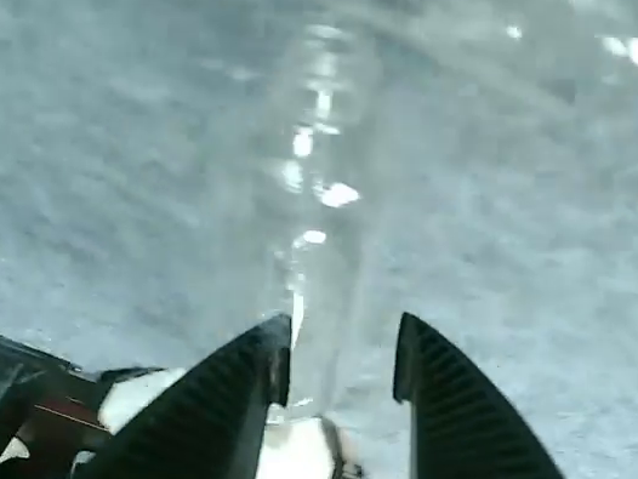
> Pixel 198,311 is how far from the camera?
Roughly 7.8 in
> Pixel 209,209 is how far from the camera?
Roughly 6.2 in
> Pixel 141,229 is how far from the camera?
Roughly 6.8 in
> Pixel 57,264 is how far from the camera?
Roughly 7.7 in
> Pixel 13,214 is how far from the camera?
Roughly 7.1 in
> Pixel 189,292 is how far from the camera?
Roughly 7.5 in
